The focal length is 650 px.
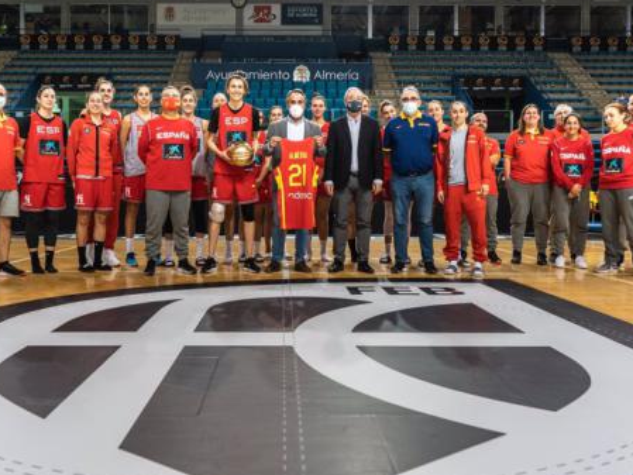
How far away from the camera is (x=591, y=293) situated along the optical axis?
16.2 feet

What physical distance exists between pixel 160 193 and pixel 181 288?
104 cm

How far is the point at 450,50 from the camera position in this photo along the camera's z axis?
22873 mm

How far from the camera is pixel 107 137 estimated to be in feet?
19.1

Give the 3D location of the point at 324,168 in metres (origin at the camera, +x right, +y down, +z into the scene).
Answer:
(0.07, -0.62, 5.82)

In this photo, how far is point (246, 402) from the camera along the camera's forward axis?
7.49 ft

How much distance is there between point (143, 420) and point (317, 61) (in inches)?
762

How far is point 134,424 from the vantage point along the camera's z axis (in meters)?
2.04

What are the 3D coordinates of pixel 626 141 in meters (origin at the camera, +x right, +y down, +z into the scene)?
(2.88, -0.90, 6.22)

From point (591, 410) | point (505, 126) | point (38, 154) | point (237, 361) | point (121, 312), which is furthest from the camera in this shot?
point (505, 126)

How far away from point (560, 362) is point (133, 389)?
5.86 feet

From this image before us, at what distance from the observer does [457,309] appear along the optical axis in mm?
4110

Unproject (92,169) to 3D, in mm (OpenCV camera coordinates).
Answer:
(-2021, -610, 5777)

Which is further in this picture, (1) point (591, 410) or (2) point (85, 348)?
(2) point (85, 348)

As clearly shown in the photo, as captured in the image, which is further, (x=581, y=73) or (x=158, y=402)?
(x=581, y=73)

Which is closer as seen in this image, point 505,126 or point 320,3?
point 505,126

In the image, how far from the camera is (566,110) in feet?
22.9

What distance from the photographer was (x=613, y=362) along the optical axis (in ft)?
9.49

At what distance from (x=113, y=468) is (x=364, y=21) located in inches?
934

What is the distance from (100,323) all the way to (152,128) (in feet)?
7.80

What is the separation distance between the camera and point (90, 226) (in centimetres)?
599

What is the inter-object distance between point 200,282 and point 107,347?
213cm

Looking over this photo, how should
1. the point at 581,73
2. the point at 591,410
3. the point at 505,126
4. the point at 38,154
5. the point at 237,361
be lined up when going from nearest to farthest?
the point at 591,410
the point at 237,361
the point at 38,154
the point at 505,126
the point at 581,73
